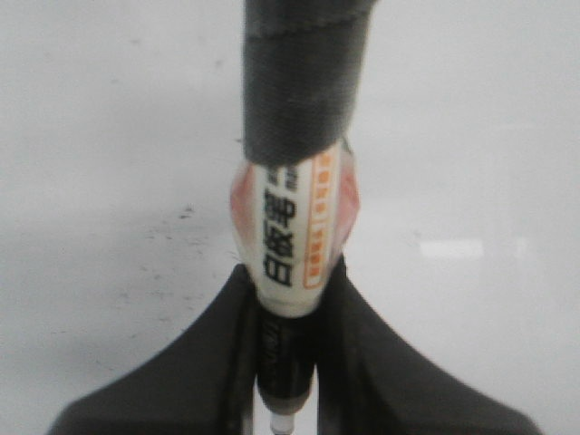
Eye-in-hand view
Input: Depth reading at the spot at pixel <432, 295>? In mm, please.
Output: I'd say 218 mm.
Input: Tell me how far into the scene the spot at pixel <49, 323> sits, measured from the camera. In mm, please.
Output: 224 mm.
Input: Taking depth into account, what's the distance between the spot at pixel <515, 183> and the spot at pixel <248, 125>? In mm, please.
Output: approx 147 mm
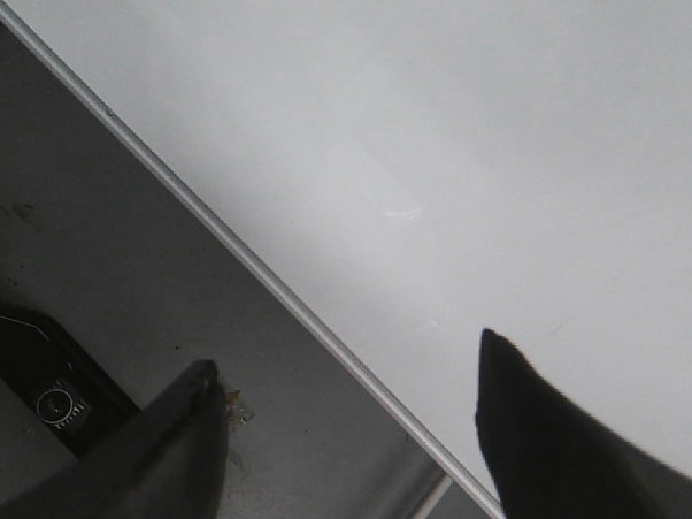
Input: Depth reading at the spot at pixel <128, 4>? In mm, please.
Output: I'd say 409 mm.
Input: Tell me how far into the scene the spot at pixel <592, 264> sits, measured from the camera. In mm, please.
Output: 336 mm.
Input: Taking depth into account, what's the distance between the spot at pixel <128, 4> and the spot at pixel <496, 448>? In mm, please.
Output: approx 418 mm
